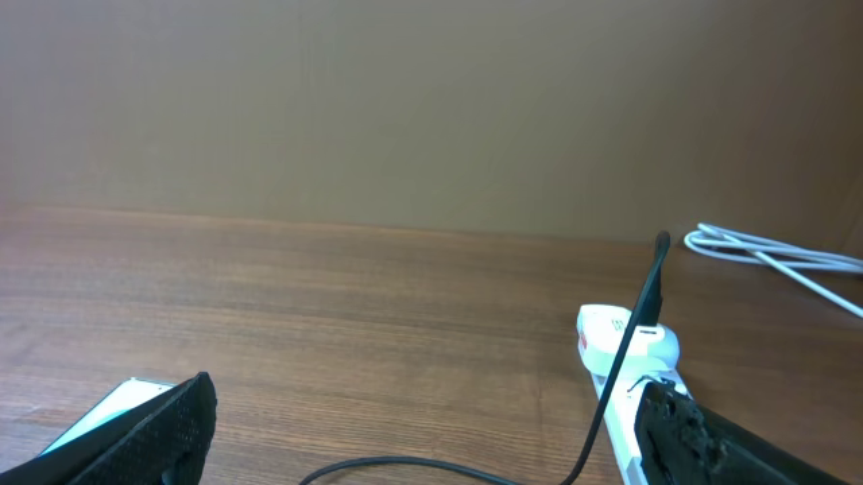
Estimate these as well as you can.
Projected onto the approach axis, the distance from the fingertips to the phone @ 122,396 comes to 17.5 centimeters.
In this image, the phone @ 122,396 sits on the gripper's left.
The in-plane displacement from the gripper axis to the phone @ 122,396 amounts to 23.1 centimeters left and 17.1 centimeters down.
